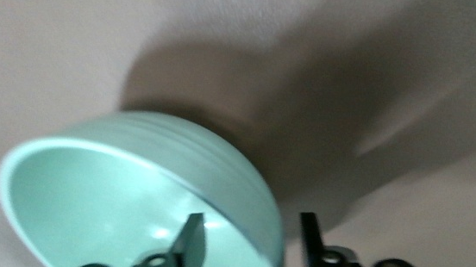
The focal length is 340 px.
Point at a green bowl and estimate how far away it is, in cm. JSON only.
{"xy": [104, 190], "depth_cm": 18.1}
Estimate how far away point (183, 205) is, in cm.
19.6
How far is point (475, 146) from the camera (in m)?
0.14
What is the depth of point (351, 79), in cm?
13.5
